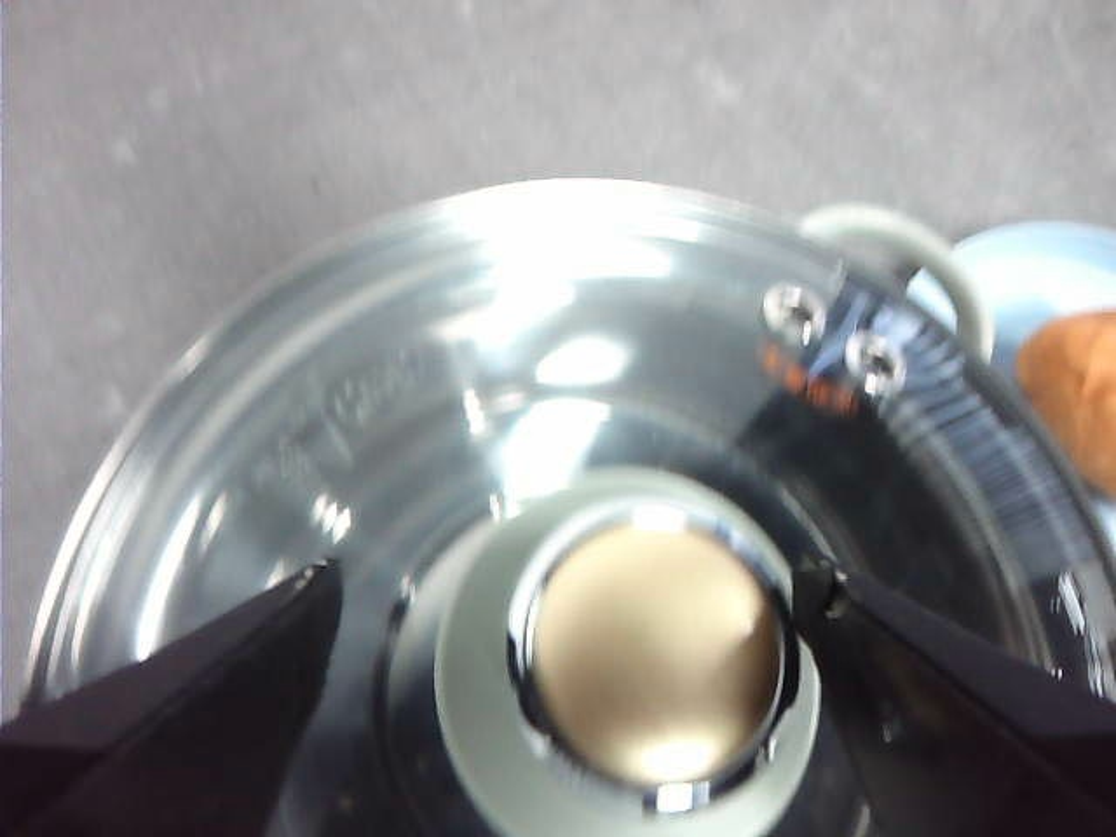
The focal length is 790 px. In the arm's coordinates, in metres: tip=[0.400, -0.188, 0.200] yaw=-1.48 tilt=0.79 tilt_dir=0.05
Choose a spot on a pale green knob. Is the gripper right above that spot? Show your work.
Pale green knob: at (654, 654)
Where the gripper would land: (570, 579)
Error right in the picture ≈ 0.013 m
Error up in the picture ≈ -0.013 m
Picture right, in the arm's axes = (cos(yaw), sin(yaw)) = (cos(-1.48), sin(-1.48)) = (0.091, -0.996)
Picture up, in the arm's axes = (-sin(yaw), cos(yaw)) = (0.996, 0.091)
Move = error right · picture right + error up · picture up = 0.013 · (0.091, -0.996) + (-0.013) · (0.996, 0.091) = (-0.012, -0.014) m
New position = tip + move = (0.400, -0.188) + (-0.012, -0.014) = (0.388, -0.202) m
Length of the move = √((-0.012)² + (-0.014)²) = 0.018 m
Lined up (within 0.02 m)? 0.018 < 0.02, so yes
